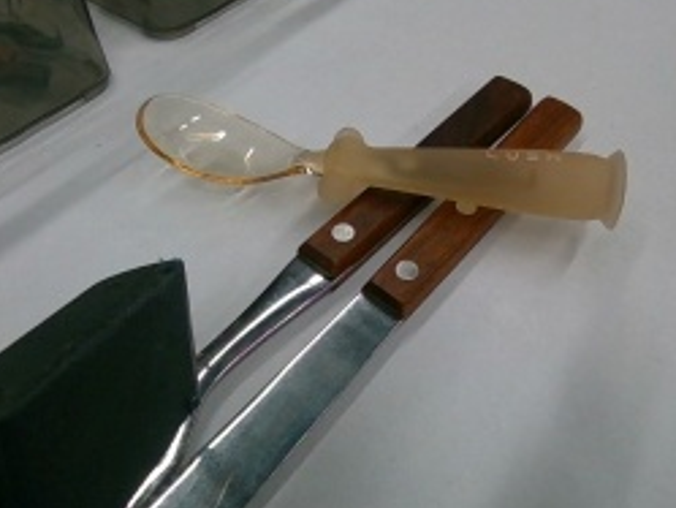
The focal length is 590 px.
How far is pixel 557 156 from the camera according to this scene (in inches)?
5.68

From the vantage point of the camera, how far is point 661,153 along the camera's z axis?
184mm

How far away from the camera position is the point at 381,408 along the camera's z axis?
0.13 m

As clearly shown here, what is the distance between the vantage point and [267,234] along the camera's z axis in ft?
0.54

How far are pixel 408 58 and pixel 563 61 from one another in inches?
2.38

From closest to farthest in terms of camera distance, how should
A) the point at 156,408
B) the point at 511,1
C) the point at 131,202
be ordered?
the point at 156,408, the point at 131,202, the point at 511,1

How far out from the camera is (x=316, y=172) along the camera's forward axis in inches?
6.41

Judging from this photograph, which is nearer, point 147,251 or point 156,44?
point 147,251

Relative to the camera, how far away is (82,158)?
0.18 metres

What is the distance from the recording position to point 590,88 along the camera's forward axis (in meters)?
0.20

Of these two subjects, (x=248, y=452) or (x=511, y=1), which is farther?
(x=511, y=1)

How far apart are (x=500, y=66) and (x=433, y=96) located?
3.3 cm

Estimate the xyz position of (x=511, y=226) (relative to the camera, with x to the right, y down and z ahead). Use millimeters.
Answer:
(50, -8, 165)

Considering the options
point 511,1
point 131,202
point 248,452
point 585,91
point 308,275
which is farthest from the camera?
point 511,1

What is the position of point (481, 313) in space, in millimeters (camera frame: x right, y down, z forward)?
(37, 15, 148)

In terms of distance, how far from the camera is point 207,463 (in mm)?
127

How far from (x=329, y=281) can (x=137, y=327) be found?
8.1 centimetres

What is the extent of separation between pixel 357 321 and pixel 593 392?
0.195ft

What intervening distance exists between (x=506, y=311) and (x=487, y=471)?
42 millimetres

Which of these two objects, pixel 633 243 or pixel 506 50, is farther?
pixel 506 50

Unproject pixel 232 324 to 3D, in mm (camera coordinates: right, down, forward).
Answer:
(-25, 17, 146)

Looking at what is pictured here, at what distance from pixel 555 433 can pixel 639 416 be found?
0.02m

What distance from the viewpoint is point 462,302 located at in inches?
5.93
